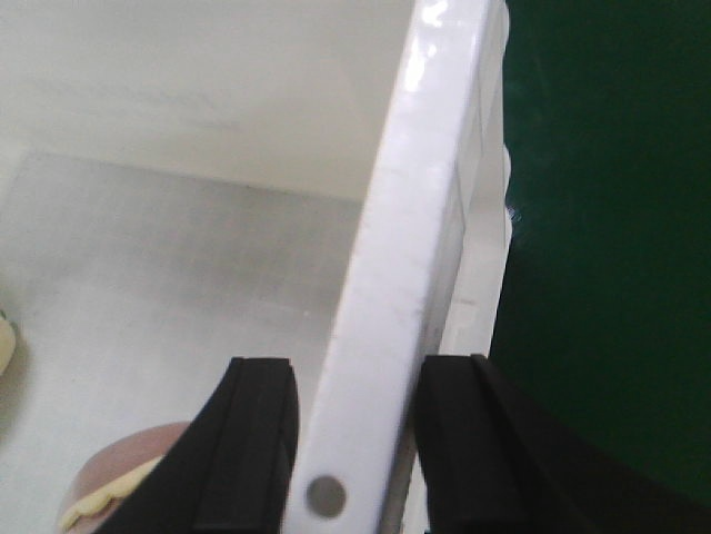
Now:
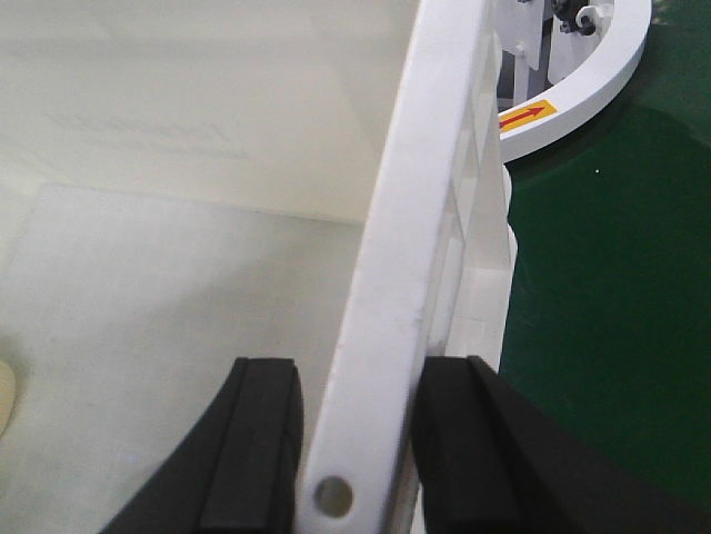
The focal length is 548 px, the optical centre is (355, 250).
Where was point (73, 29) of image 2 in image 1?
out of view
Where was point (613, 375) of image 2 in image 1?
[649, 229]
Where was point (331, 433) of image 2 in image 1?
moved
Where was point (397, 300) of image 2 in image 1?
moved
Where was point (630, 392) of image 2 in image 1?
[669, 250]
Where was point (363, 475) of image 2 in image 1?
moved
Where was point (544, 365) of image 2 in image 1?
[561, 219]
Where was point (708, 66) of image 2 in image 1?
out of view
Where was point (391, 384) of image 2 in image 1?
moved
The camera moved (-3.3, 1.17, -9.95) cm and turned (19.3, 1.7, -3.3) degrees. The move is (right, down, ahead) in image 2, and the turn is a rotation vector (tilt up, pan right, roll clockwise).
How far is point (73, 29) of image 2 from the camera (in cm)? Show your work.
In image 1: out of view, so can't triangulate
Estimated depth: about 24.6 cm
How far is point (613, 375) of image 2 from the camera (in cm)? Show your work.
In image 1: (649, 229)
Lens distortion: small
Corrected for the turn = (649, 229) rotated by (-19.3, -1.7, 3.3) degrees = (638, 435)
Disparity in y = 435 - 375 = 60 px
Pixels from centre = 435 - 250 = 185 px
Depth = (focal length * move down - pixels from centre * move ahead) / disparity = (548 * 1.17 - 185 * (-9.95)) / 60 = (641.16 - (-1840.75)) / 60 = 2481.91 / 60 = 41.4 cm
